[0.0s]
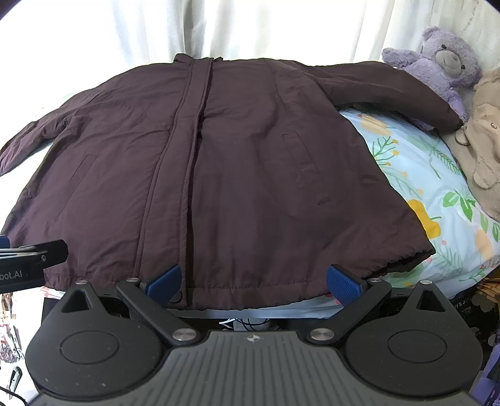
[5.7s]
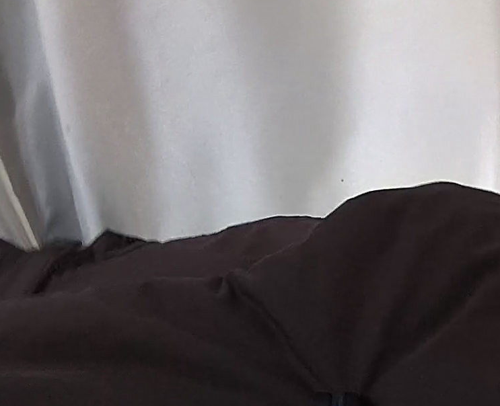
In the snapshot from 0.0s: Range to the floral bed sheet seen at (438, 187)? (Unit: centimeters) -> Roughly 25.1 centimeters.
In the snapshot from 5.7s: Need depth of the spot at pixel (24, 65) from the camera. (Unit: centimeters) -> About 32.9 centimeters from the camera.
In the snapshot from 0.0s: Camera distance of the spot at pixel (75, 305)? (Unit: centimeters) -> About 6.5 centimeters from the camera.
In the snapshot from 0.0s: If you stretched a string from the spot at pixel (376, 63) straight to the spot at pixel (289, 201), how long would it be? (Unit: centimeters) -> It comes to 42.5 centimeters.
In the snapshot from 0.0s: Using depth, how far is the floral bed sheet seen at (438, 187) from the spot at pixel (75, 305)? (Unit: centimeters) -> The distance is about 40.5 centimeters.
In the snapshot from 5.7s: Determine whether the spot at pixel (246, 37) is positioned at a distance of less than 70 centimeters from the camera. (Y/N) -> Y.
